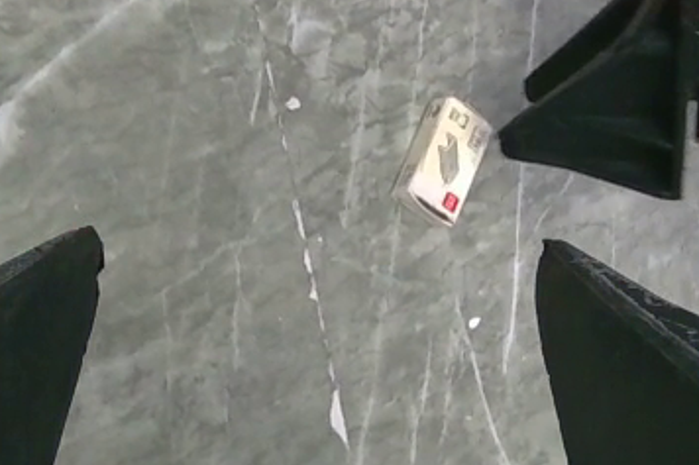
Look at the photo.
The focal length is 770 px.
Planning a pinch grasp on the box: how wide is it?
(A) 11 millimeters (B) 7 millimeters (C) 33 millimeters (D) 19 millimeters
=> C
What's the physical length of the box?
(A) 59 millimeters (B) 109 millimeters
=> A
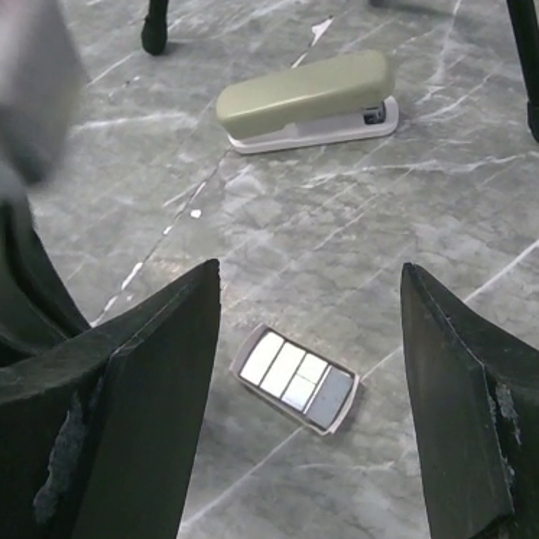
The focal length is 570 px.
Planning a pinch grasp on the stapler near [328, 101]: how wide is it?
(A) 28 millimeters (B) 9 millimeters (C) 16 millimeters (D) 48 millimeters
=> D
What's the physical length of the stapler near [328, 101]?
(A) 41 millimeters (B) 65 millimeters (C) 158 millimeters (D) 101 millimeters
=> D
